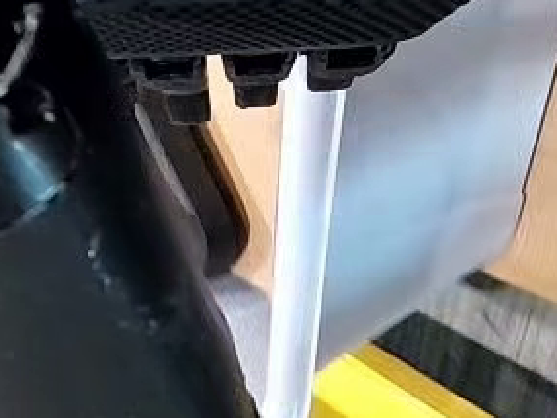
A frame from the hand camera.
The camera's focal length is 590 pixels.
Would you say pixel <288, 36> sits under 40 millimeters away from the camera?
no
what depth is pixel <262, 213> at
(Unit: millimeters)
497 millimeters
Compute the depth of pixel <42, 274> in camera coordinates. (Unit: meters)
0.060 meters
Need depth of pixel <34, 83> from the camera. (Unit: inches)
2.2 inches
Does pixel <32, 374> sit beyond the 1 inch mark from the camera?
yes
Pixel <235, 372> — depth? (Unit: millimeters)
89 millimeters
